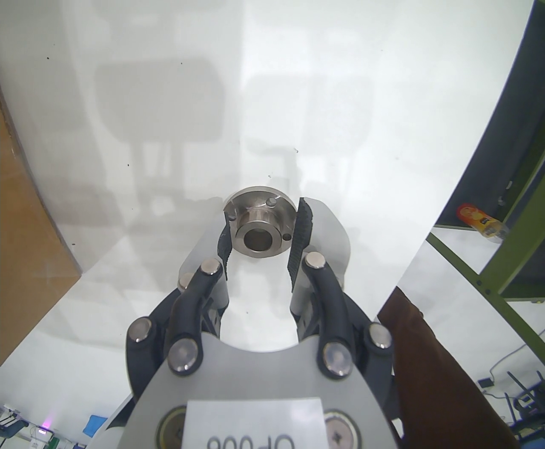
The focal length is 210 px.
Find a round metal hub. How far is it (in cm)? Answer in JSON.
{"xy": [259, 234], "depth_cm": 12.6}
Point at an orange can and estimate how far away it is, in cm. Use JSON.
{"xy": [478, 219], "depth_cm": 58.7}
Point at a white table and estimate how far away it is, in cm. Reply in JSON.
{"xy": [298, 106], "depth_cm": 11.0}
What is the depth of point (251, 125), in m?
0.116
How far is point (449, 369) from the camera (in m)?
0.429
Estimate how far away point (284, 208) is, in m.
0.132
